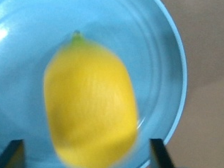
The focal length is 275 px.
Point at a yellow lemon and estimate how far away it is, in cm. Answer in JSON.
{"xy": [90, 114], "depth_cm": 18.0}
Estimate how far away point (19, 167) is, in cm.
14.2
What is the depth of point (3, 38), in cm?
21.3
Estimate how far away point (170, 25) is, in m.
0.191
